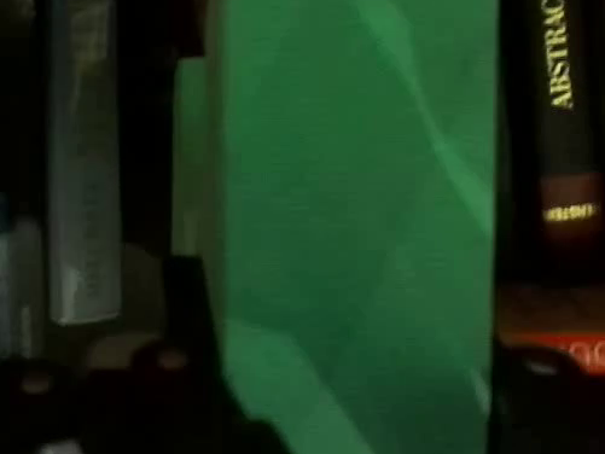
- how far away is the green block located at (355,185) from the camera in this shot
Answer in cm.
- 12 cm.
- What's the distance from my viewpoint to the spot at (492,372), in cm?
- 13 cm.
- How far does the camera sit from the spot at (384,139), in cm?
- 12 cm.
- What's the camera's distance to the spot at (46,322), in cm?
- 27 cm.
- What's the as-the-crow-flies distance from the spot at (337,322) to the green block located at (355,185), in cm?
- 2 cm.
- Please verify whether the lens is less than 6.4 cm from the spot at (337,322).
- No.
